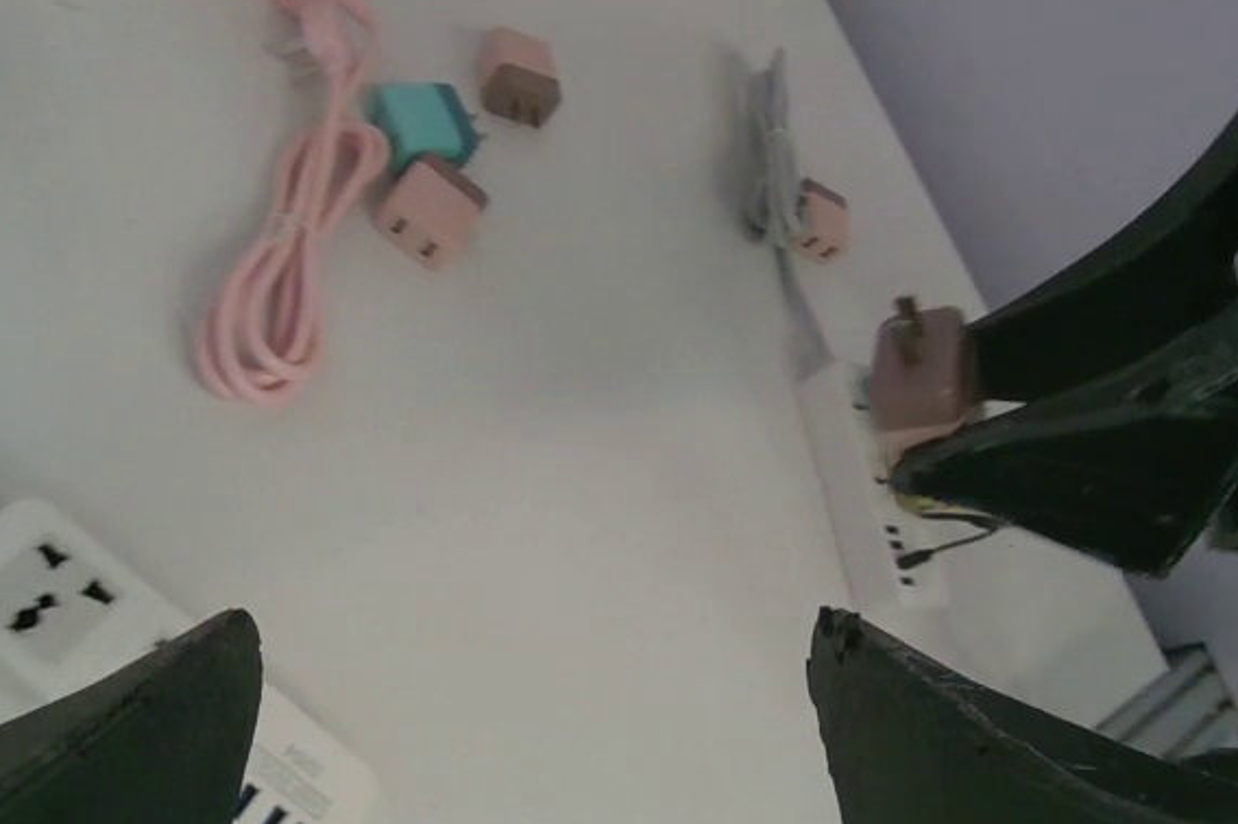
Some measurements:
Q1. If the power strip at [881, 532] were nudged slightly leftward in the image, would it get farther sideways from the plug at [432, 208]?
A. no B. yes
A1. A.

Q2. Someone named the side of the power strip at [881, 532] that the plug at [432, 208] is on and got it right. Which side did they name, right or left?
A. right B. left
A2. B.

